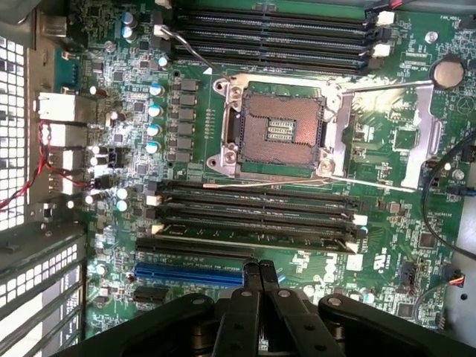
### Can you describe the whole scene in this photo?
A green circuit board full of electronic parts is mounted inside a metal case, with a square socket in an open metal frame near the upper middle. Banks of long dark slots sit above and below the socket, and a few cables run in at the sides. A black gripper reaches in from the bottom edge.

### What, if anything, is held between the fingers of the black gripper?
The gripper doesn't appear to be holding anything, as its fingers look closed together.

### Any idea how wide the empty processor socket at [282, 134] is? I need it in cm.
5.7 cm

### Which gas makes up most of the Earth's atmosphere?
Nitrogen

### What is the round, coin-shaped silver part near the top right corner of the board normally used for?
Powering the clock and saved settings

